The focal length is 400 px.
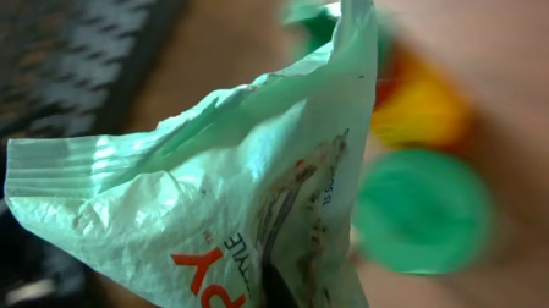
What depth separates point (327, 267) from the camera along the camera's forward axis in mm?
104

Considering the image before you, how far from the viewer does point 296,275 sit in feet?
0.309

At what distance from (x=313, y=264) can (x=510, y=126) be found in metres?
0.225

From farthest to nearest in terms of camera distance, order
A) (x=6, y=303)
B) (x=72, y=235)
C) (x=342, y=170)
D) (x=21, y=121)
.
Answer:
(x=21, y=121), (x=6, y=303), (x=342, y=170), (x=72, y=235)

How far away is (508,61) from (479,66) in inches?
0.64

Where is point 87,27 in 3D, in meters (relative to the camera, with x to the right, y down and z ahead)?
(-0.209, -0.141, 0.418)

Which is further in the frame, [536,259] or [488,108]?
[488,108]

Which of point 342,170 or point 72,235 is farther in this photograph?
point 342,170

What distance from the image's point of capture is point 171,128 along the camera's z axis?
74mm

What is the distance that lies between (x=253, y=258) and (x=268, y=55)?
339mm

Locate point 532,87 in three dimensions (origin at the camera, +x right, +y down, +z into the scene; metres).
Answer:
(0.163, -0.043, 0.265)

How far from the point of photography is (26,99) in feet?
1.346

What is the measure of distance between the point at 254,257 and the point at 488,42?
0.277m

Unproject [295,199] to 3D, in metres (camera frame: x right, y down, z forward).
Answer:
(0.004, 0.010, 0.087)

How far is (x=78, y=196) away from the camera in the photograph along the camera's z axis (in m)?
0.068

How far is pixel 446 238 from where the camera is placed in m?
0.198

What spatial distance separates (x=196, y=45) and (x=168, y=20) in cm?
7.6

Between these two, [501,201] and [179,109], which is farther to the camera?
[179,109]

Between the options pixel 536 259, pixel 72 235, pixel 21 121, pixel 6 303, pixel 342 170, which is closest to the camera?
pixel 72 235

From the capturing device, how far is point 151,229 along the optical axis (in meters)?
0.065

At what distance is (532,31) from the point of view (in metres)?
0.271

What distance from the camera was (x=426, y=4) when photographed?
0.313m
